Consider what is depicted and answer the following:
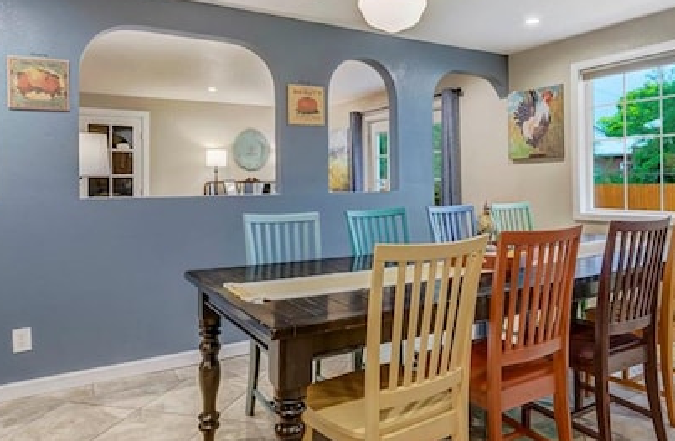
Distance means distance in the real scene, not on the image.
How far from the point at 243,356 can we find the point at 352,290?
194 centimetres

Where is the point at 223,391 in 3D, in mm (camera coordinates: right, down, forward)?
(-636, 966, 3004)

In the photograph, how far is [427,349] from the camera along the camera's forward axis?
1585mm

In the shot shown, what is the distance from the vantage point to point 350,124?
694cm

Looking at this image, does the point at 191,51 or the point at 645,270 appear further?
the point at 191,51

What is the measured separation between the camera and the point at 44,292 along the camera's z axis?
3.05 m

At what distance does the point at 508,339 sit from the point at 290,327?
81 cm

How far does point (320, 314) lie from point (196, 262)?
202 cm

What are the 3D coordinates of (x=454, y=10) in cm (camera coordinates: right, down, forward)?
(82, -147, 341)

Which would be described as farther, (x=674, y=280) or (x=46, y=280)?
(x=46, y=280)

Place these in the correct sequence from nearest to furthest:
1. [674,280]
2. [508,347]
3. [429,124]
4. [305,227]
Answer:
[508,347] → [674,280] → [305,227] → [429,124]

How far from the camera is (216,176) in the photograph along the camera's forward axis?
736 cm

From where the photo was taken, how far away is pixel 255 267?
2.49 m

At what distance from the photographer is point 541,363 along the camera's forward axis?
6.40ft

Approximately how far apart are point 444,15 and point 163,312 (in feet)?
9.12

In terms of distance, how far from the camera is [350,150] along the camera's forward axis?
23.0 ft

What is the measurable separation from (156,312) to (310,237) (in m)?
1.20

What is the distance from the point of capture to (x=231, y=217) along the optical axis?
3526 mm

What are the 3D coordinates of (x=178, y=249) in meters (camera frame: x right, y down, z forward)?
(-1.02, 0.18, 3.38)

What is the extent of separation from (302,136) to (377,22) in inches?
58.6

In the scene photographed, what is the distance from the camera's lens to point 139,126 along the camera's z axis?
22.4ft

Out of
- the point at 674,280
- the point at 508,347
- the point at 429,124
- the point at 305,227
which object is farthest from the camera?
the point at 429,124

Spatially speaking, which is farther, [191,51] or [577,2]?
[191,51]
